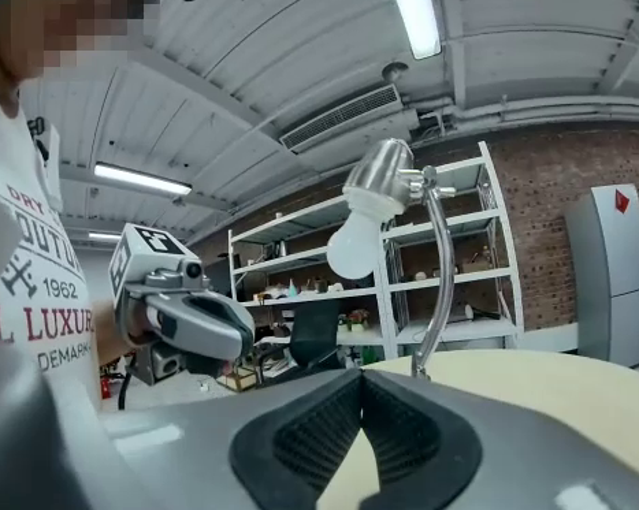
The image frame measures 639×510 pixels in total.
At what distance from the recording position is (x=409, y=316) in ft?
6.261

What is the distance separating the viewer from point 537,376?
0.962 feet

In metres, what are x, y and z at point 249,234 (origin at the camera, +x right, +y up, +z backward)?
(-0.812, 0.240, -2.417)

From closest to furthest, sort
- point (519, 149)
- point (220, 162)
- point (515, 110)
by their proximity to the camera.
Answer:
point (515, 110), point (519, 149), point (220, 162)

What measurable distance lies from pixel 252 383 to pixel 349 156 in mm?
2813

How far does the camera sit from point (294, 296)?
2113 mm

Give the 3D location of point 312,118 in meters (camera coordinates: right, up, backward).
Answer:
(-0.117, 1.393, -1.944)

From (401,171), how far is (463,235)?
6.563 feet

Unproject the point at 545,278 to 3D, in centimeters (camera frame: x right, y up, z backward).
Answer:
(202.6, -18.0, -117.9)

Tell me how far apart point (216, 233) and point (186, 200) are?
1.082 meters

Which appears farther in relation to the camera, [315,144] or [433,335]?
[315,144]

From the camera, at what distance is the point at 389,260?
168.9cm

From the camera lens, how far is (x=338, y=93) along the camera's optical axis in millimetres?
1681

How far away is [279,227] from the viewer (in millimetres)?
2311

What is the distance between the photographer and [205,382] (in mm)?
2408

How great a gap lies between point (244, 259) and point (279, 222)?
5.112ft

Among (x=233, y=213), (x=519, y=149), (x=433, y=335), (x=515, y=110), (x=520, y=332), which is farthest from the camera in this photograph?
(x=233, y=213)

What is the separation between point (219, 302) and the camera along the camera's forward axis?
21.3cm

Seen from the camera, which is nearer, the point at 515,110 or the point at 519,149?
the point at 515,110

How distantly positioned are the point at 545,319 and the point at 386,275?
1.635 m

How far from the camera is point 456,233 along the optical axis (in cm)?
166.8

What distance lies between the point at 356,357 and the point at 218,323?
190.4 cm
